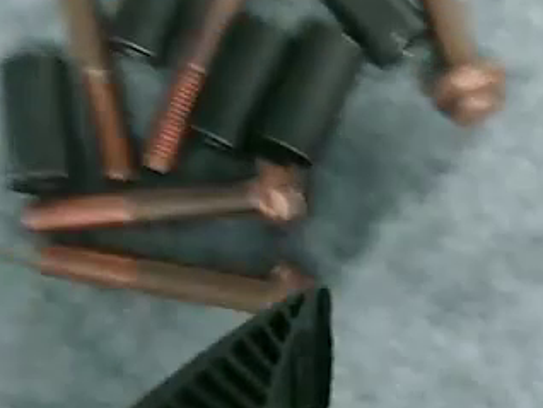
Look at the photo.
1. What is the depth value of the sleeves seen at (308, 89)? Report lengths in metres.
0.195 metres.
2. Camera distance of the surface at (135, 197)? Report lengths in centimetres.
20.3 centimetres.
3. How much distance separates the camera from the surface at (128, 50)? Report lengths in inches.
8.3 inches.
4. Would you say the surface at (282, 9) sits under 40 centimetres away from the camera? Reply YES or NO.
YES.
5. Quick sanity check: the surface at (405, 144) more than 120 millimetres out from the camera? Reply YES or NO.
YES.
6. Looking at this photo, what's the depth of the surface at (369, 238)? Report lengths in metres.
0.197 metres.
